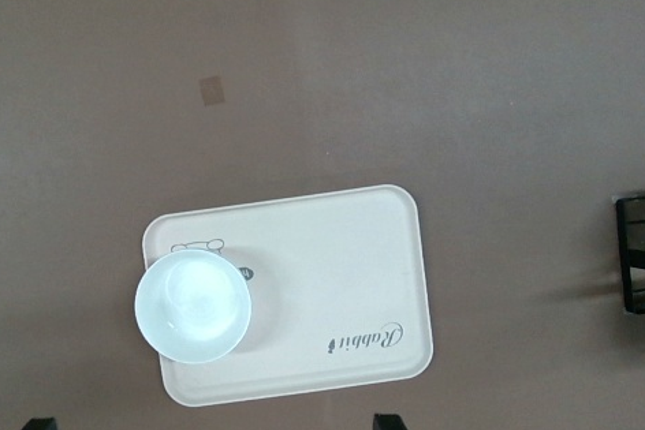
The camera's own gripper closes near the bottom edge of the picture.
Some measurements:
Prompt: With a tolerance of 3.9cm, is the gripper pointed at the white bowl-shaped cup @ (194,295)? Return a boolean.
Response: false

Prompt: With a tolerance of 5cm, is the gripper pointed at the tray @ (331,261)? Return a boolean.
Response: false

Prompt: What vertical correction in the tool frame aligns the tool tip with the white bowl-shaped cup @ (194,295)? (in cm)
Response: It's 5.1cm down.

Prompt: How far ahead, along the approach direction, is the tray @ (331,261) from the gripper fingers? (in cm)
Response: Looks like 43.0cm.

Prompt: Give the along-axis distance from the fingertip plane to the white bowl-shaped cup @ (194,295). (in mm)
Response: The white bowl-shaped cup @ (194,295) is 414mm ahead.

